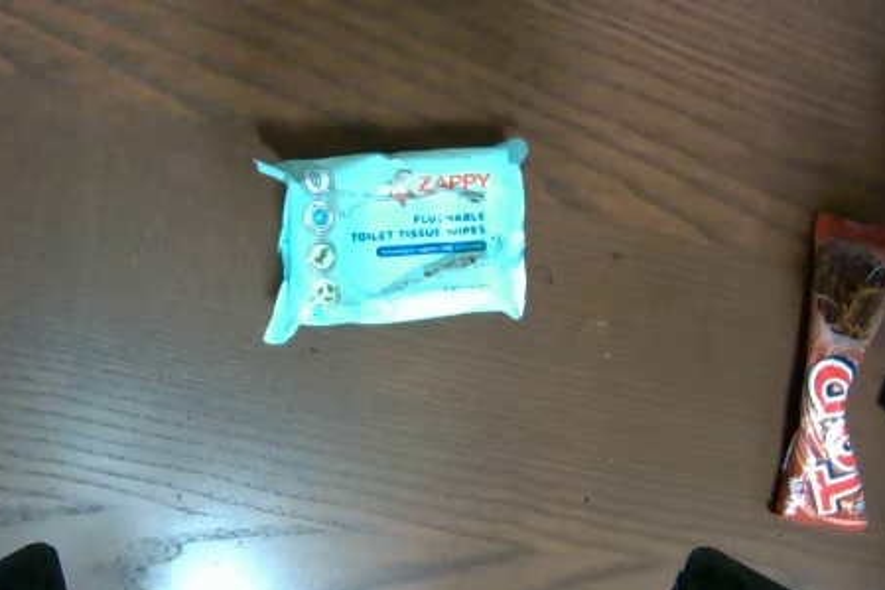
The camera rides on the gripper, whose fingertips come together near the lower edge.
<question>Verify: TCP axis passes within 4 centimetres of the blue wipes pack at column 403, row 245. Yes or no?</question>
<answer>Yes</answer>
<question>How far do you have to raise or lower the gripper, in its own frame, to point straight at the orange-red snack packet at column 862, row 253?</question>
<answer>3.5 centimetres down</answer>
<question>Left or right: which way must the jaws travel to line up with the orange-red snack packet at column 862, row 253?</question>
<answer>Right</answer>
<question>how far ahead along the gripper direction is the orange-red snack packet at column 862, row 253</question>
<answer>28.3 centimetres</answer>
